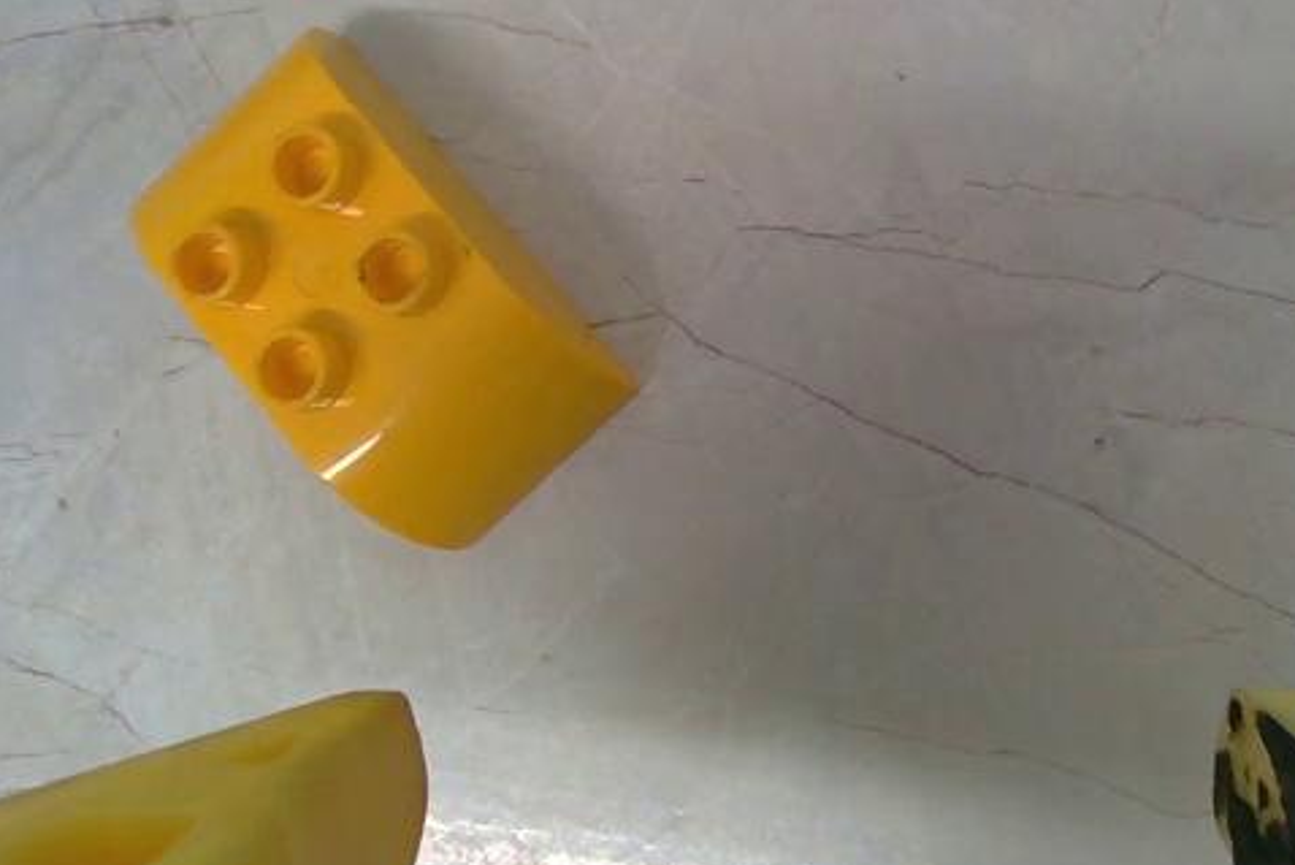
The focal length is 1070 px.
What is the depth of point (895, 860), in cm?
12.8
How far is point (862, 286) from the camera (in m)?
0.132
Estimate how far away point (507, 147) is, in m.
0.139
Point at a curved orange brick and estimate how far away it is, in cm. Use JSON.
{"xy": [380, 329], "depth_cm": 11.9}
